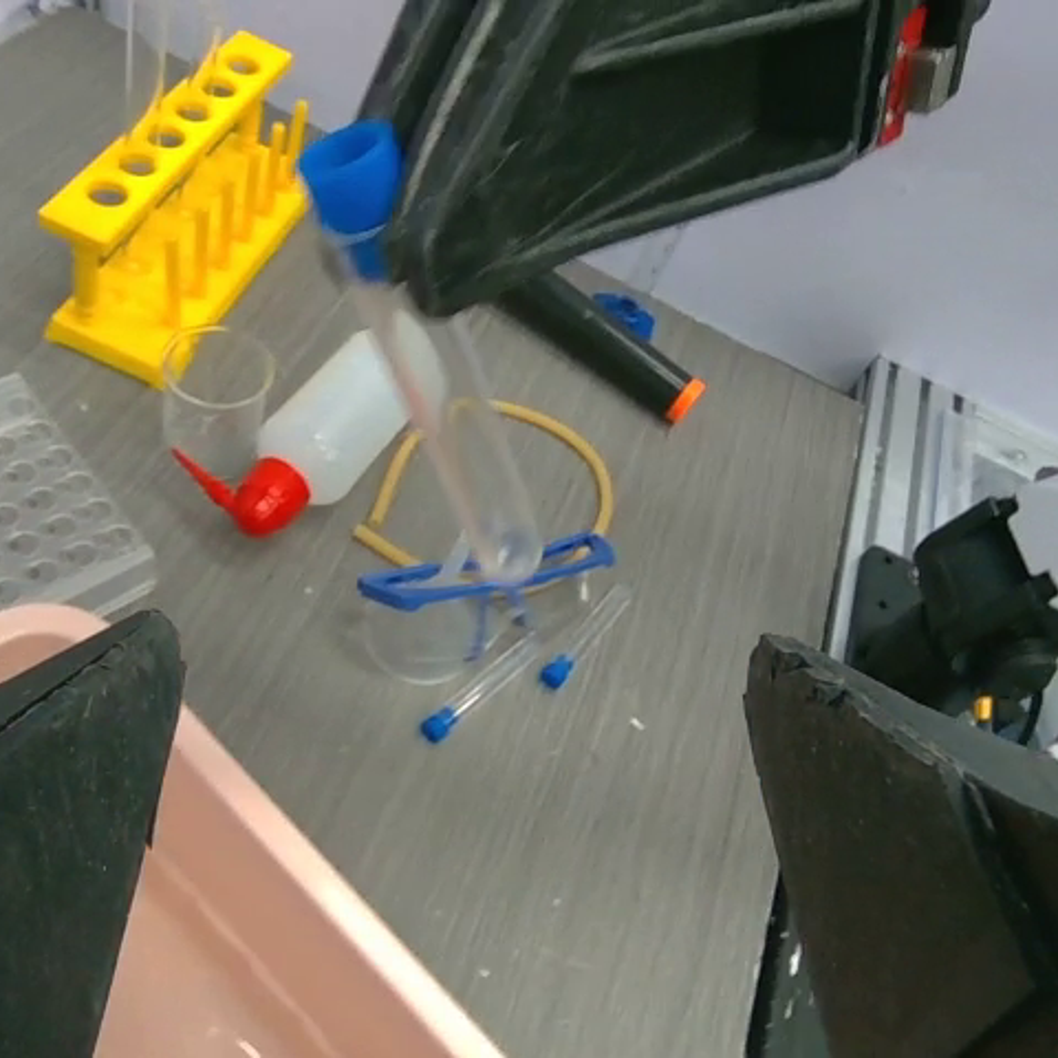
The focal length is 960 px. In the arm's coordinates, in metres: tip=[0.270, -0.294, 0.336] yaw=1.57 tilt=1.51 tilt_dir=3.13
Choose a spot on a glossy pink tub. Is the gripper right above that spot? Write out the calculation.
Glossy pink tub: pixel (270, 970)
Going straight down, the gripper lands at: (312, 954)
Error right in the image ≈ -0.009 m
Error up in the image ≈ 0.009 m
Image right, in the arm's axes = (cos(yaw), sin(yaw)) = (cos(1.57), sin(1.57)) = (0.001, 1.000)
Image up, in the arm's axes = (-sin(yaw), cos(yaw)) = (-1.000, 0.001)
Move = error right · image right + error up · image up = -0.009 · (0.001, 1.000) + 0.009 · (-1.000, 0.001) = (-0.009, -0.009) m
Goal = tip + move = (0.270, -0.294) + (-0.009, -0.009) = (0.261, -0.303) m
Length of the move = √((-0.009)² + (-0.009)²) = 0.013 m
Lined up (within 0.02 m)? 0.013 < 0.02, so yes
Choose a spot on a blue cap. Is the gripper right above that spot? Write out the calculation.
Blue cap: pixel (353, 159)
Going straight down, the gripper lands at: (312, 954)
Error right in the image ≈ -0.028 m (measured in the arm's xy plane; from this camera angle, the point appears right of the landing spot)
Error up in the image ≈ 0.035 m
Image right, in the arm's axes = (cos(yaw), sin(yaw)) = (cos(1.57), sin(1.57)) = (0.001, 1.000)
Image up, in the arm's axes = (-sin(yaw), cos(yaw)) = (-1.000, 0.001)
Move = error right · image right + error up · image up = -0.028 · (0.001, 1.000) + 0.035 · (-1.000, 0.001) = (-0.035, -0.028) m
Goal = tip + move = (0.270, -0.294) + (-0.035, -0.028) = (0.235, -0.322) m
Length of the move = √((-0.035)² + (-0.028)²) = 0.045 m
Lined up (within 0.02 m)? 0.045 ≥ 0.02, so no
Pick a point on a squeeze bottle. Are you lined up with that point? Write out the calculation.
Squeeze bottle: pixel (340, 419)
Going straight down, the gripper lands at: (312, 954)
Error right in the image ≈ -0.008 m (measured in the arm's xy plane; from this camera angle, the point appears right of the landing spot)
Error up in the image ≈ 0.288 m
Image right, in the arm's axes = (cos(yaw), sin(yaw)) = (cos(1.57), sin(1.57)) = (0.001, 1.000)
Image up, in the arm's axes = (-sin(yaw), cos(yaw)) = (-1.000, 0.001)
Move = error right · image right + error up · image up = -0.008 · (0.001, 1.000) + 0.288 · (-1.000, 0.001) = (-0.288, -0.008) m
Goal = tip + move = (0.270, -0.294) + (-0.288, -0.008) = (-0.018, -0.302) m
Length of the move = √((-0.288)² + (-0.008)²) = 0.288 m
Lined up (within 0.02 m)? 0.288 ≥ 0.02, so no
